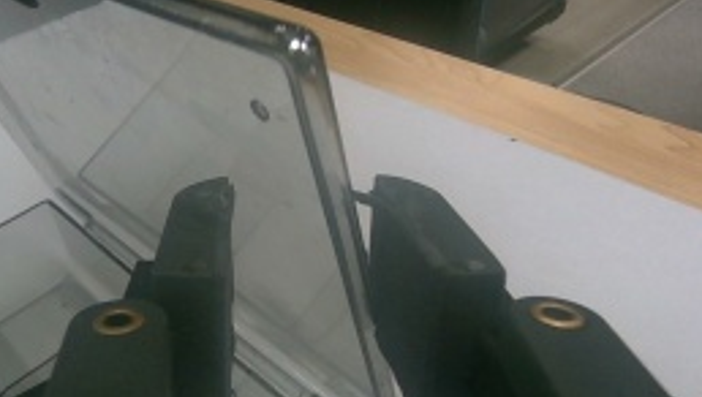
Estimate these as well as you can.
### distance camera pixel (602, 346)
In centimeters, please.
7.0 centimeters

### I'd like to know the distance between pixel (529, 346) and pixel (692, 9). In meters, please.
2.404 meters

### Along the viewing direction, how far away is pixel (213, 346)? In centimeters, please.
7.4 centimeters

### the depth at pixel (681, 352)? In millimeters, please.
235 millimeters

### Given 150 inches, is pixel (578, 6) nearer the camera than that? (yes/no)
Yes

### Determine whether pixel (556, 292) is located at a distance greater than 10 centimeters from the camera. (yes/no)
Yes

